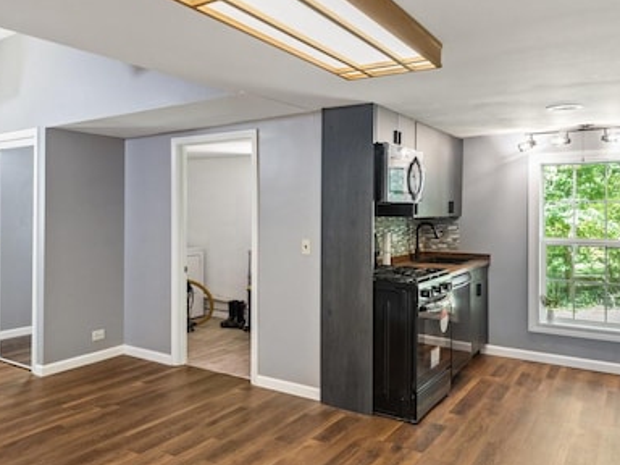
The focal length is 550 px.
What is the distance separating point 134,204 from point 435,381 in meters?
3.16

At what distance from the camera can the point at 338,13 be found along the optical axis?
1984mm

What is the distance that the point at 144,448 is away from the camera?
3359 mm

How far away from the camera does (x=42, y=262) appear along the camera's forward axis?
4600mm

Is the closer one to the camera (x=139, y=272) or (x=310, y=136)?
(x=310, y=136)

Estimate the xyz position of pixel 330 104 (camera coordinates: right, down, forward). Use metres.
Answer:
(0.14, -0.94, 3.96)

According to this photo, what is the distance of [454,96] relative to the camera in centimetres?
377

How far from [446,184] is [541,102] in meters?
1.56

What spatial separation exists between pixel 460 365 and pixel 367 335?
133cm

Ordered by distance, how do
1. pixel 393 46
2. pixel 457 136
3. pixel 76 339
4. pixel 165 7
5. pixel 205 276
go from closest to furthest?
pixel 165 7 → pixel 393 46 → pixel 76 339 → pixel 457 136 → pixel 205 276

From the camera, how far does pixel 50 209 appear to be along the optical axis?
4.64m

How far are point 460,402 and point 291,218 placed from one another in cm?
189

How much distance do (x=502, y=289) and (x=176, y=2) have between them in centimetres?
486

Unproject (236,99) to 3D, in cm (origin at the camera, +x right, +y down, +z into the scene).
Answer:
(-51, -92, 367)

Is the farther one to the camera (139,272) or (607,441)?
(139,272)

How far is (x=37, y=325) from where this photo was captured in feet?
15.3

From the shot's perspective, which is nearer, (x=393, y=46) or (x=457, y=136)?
(x=393, y=46)

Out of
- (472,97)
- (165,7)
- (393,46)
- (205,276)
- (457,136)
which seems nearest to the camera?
(165,7)

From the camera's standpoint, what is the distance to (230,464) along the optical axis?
3.22 metres

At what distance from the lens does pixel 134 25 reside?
7.11 feet

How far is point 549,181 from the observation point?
5.68 meters

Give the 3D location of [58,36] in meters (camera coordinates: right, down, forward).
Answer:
(-1.13, -0.88, 2.27)

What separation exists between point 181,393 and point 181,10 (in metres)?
3.21
